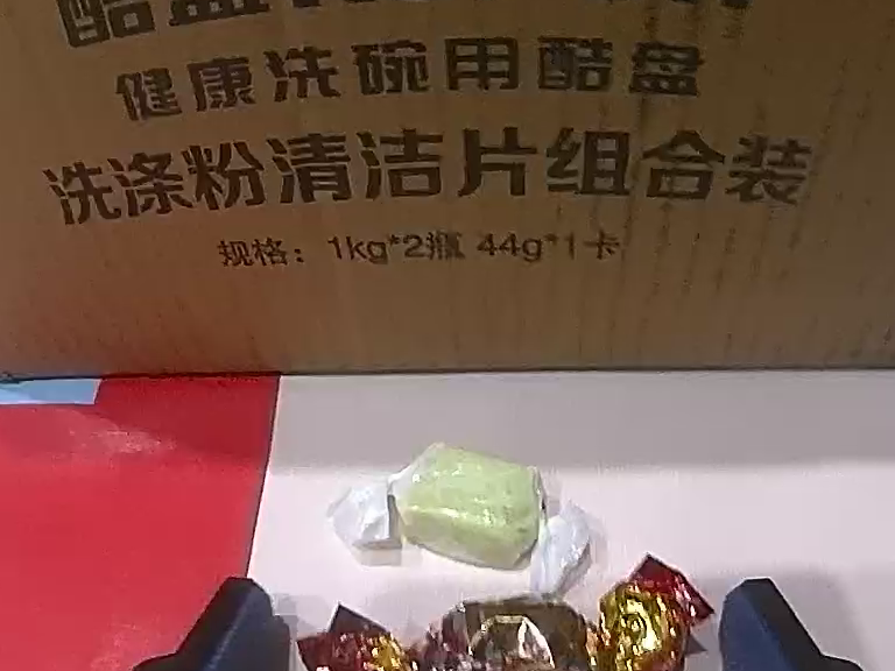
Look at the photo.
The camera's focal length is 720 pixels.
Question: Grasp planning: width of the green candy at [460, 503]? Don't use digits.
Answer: two centimetres

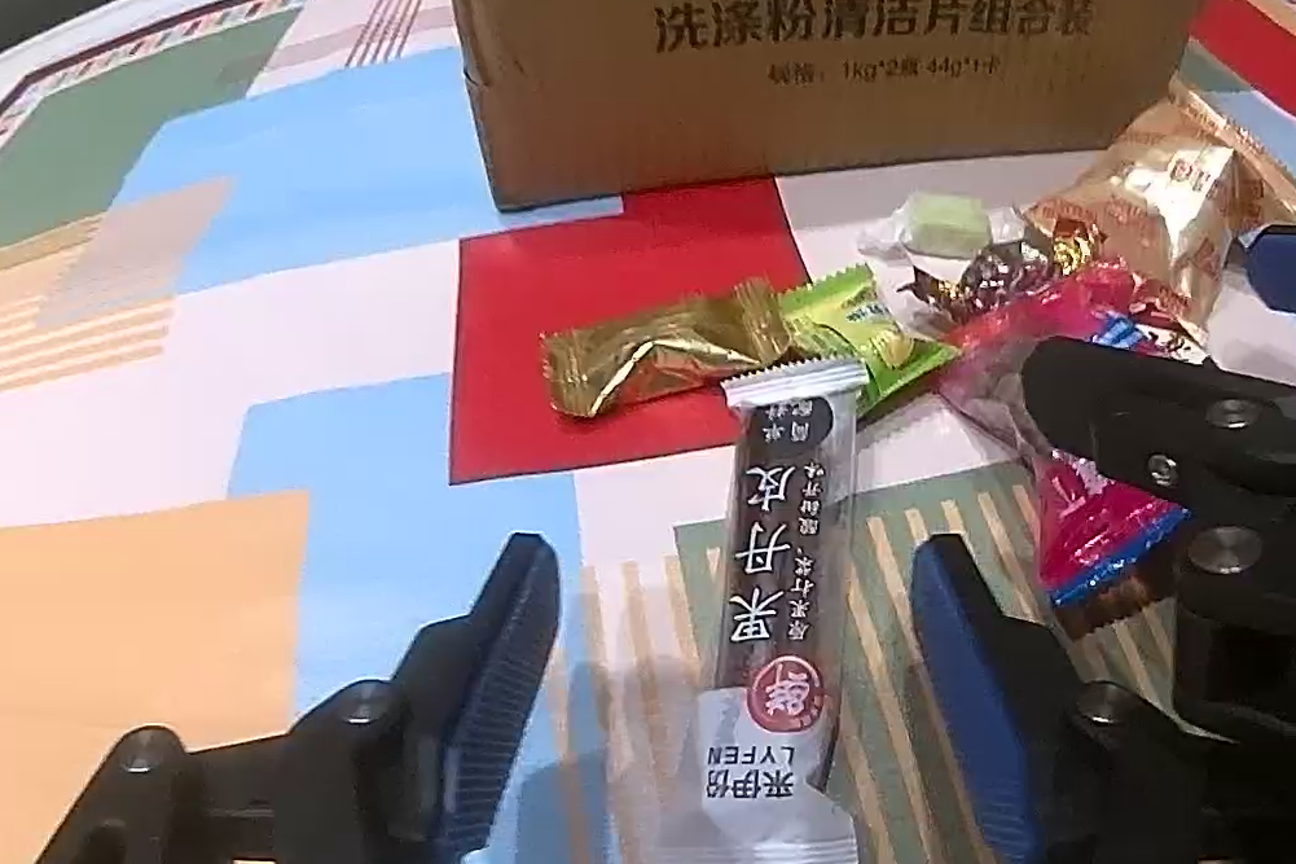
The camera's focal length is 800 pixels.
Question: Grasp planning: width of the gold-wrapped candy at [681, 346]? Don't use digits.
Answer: two centimetres

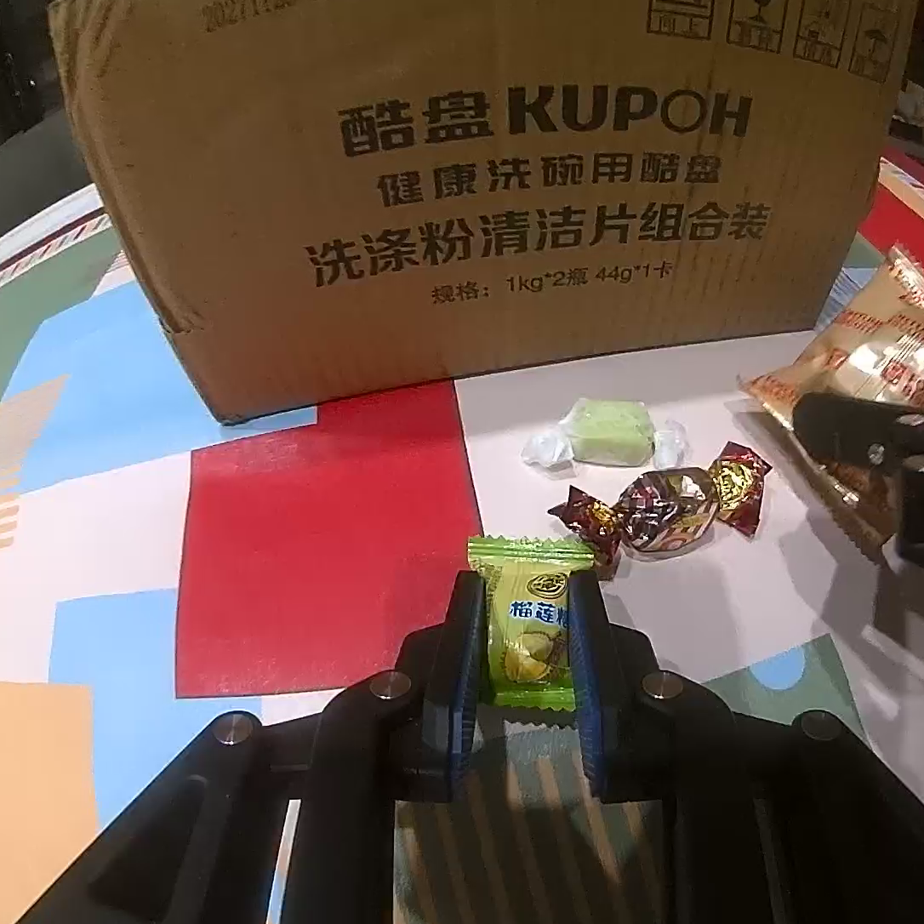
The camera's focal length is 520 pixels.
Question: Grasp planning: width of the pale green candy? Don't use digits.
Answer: two centimetres

